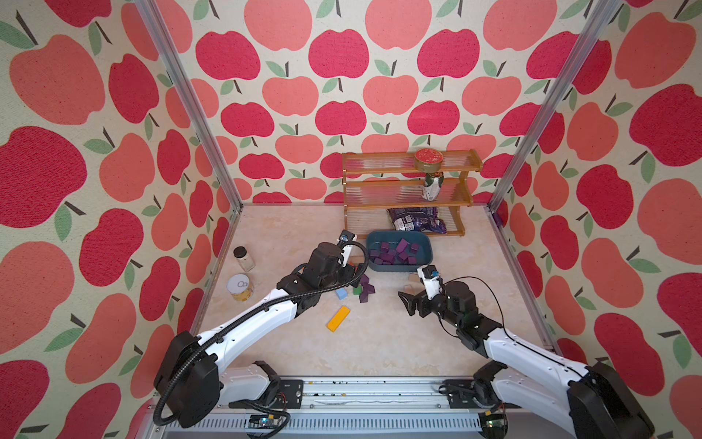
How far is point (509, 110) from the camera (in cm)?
94.7
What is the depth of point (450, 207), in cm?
119.9
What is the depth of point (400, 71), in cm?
85.8
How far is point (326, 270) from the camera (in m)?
0.615
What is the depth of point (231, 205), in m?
1.239
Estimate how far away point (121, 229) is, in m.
0.638
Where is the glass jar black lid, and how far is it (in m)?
(241, 252), 0.944 m
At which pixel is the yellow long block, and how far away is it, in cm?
(342, 314), 90.3 cm
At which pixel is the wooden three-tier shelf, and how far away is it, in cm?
(383, 192), 121.1 cm
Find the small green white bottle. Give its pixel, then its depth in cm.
(433, 183), 96.0 cm
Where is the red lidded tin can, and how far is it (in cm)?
(430, 160), 90.5 cm
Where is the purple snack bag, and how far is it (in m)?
(403, 219), 1.086 m
